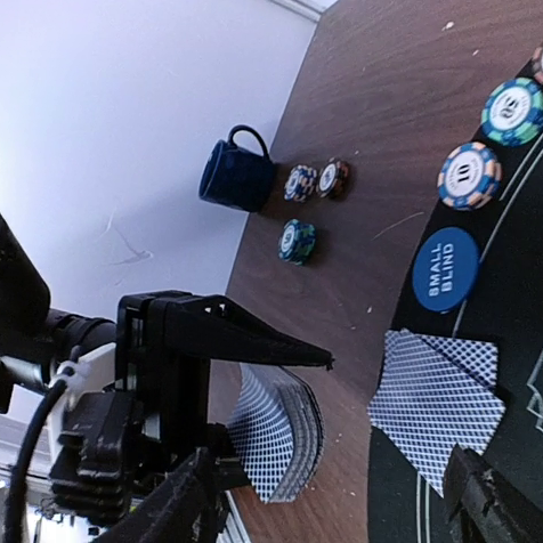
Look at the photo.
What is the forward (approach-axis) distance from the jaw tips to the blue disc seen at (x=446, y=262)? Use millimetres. About 131 mm
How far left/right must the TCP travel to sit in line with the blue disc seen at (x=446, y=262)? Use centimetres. Right: 6.5 cm
